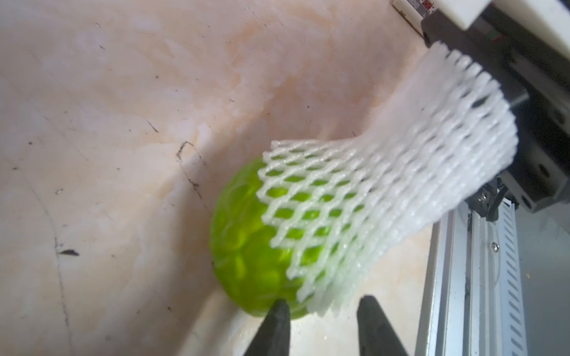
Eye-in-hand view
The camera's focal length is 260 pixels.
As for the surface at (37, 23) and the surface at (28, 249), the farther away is the surface at (37, 23).
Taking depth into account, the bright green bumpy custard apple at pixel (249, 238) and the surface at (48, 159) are 10 cm apart.
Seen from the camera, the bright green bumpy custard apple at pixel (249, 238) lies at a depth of 11 cm.
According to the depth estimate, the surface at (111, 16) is 17 cm from the camera.
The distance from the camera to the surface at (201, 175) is 16 cm.
